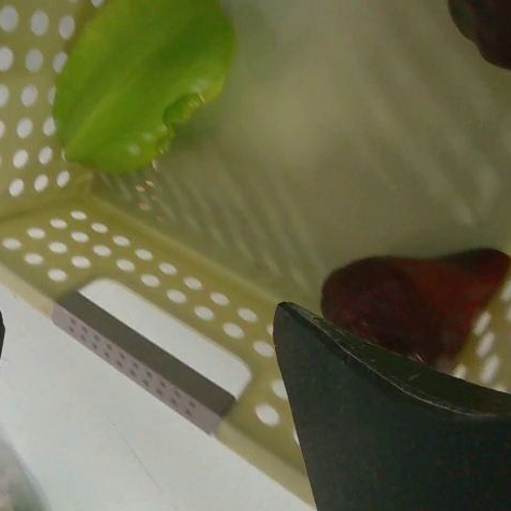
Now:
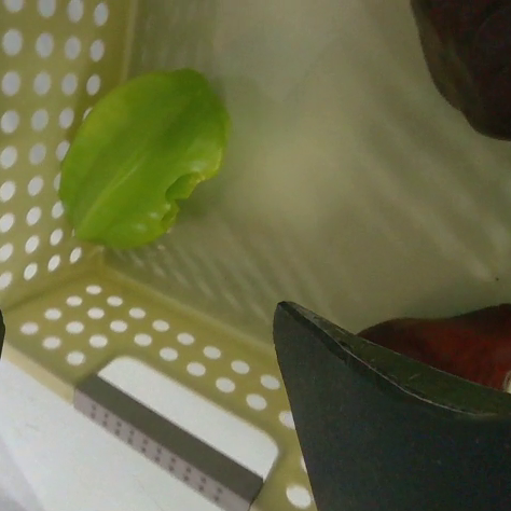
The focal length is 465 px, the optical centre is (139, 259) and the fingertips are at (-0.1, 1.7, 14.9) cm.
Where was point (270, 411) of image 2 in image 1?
[245, 340]
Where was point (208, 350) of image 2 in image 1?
[189, 281]
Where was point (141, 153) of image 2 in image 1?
[142, 66]
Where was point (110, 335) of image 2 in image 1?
[93, 258]
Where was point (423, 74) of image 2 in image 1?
[438, 1]
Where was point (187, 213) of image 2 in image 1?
[180, 142]
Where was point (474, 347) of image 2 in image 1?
[451, 284]
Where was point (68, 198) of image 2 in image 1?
[61, 115]
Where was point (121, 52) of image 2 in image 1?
out of view
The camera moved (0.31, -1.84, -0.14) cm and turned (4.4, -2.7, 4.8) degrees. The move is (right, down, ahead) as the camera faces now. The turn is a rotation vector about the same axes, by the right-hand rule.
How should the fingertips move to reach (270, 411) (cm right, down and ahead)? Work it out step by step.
Same point in image 1: (245, 340)
Lens distortion: small
Corrected for the turn = (245, 340) rotated by (-4.4, 2.7, -4.8) degrees = (278, 368)
Disparity in y = 368 - 411 = -43 px
Pixels from centre = 368 - 259 = 109 px
Depth = (focal length × move down - pixels from centre × move ahead) / disparity = (465 × (-1.84) - 109 × (-0.14)) / (-43) = (-855.6 - (-15.26)) / (-43) = -840.34 / (-43) = 19.5 cm
Right of the camera = (x - centre x) × depth / focal length = (270 - 139) × 19.5 / 465 = 5.5 cm
Down from the camera = (y - centre y) × depth / focal length = (411 - 259) × 19.5 / 465 = 6.4 cm
Offset = (right, down, depth) - fingertips = (5.5, 6.4, 19.5) - (-0.1, 1.7, 14.9) = (5.6, 4.7, 4.6) cm
Between the fingers? no
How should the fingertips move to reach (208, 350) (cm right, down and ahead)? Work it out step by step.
Same point in image 1: (189, 281)
Lens distortion: small
Corrected for the turn = (189, 281) rotated by (-4.4, 2.7, -4.8) degrees = (215, 312)
Disparity in y = 312 - 350 = -38 px
Pixels from centre = 312 - 259 = 53 px
Depth = (focal length × move down - pixels from centre × move ahead) / disparity = (465 × (-1.84) - 53 × (-0.14)) / (-38) = (-855.6 - (-7.42)) / (-38) = -848.18 / (-38) = 22.3 cm
Right of the camera = (x - centre x) × depth / focal length = (208 - 139) × 22.3 / 465 = 3.3 cm
Down from the camera = (y - centre y) × depth / focal length = (350 - 259) × 22.3 / 465 = 4.4 cm
Offset = (right, down, depth) - fingertips = (3.3, 4.4, 22.3) - (-0.1, 1.7, 14.9) = (3.4, 2.7, 7.4) cm
Between the fingers? no
